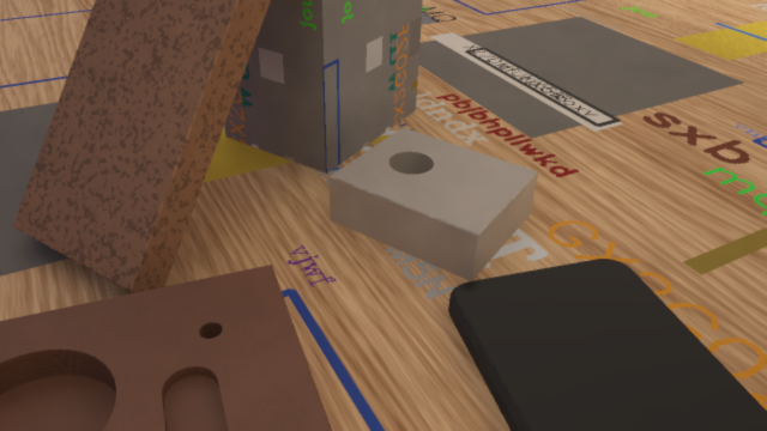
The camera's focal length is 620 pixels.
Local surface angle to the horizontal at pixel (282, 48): 90 degrees
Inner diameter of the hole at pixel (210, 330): 0.6cm
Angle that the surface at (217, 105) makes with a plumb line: 0 degrees
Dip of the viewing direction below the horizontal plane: 35 degrees
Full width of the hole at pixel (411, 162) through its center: 1.9cm
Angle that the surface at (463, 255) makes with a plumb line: 0 degrees
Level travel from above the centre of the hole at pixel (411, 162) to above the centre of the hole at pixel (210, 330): 11.3cm
